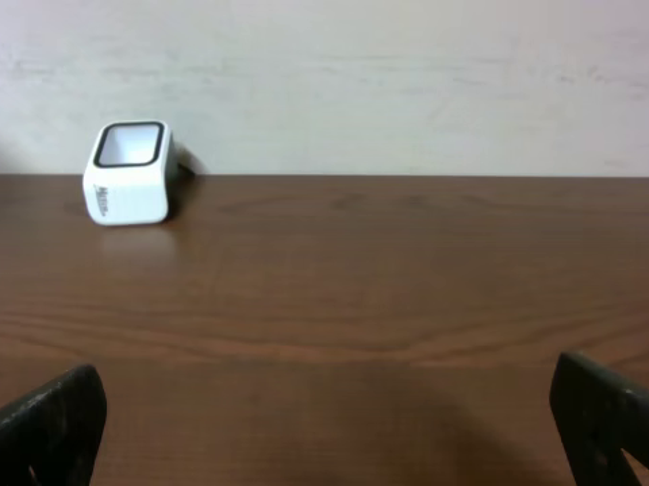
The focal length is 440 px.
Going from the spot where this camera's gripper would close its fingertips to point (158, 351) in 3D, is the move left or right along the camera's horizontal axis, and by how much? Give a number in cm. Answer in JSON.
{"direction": "left", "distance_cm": 12.3}

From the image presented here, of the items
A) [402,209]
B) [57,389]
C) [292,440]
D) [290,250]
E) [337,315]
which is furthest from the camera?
[402,209]

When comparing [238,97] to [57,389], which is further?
[238,97]

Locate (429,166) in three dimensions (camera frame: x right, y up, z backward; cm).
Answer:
(14.2, 10.4, -59.6)

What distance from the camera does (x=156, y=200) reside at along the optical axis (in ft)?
1.549

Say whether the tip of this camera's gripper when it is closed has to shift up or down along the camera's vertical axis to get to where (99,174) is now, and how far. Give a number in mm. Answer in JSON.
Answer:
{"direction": "up", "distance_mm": 107}

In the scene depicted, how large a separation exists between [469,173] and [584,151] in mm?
149

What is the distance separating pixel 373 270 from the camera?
41.6 cm

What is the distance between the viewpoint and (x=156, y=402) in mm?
289

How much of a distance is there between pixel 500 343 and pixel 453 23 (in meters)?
0.372

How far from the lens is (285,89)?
0.549 metres

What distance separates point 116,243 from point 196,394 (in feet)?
0.772

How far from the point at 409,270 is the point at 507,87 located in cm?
29.0

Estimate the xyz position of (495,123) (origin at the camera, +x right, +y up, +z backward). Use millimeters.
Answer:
(219, 153, -562)

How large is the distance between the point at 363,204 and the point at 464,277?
0.171m

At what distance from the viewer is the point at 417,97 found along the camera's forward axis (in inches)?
21.61

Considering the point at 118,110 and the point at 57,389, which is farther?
the point at 118,110

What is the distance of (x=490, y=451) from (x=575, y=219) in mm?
341

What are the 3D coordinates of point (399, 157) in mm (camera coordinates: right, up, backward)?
(101, 115, -590)

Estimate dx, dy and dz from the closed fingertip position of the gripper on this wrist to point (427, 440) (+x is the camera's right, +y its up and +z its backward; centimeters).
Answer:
(6.4, -8.5, -17.1)

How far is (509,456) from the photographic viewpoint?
25.6 cm

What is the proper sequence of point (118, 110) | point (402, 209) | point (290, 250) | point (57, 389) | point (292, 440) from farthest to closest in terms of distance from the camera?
point (118, 110)
point (402, 209)
point (290, 250)
point (292, 440)
point (57, 389)

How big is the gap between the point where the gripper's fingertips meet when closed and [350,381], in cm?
21.9

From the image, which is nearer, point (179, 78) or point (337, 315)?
point (337, 315)

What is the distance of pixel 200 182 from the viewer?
59.1cm

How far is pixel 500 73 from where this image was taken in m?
0.531

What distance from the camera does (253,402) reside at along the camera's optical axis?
28.9 cm
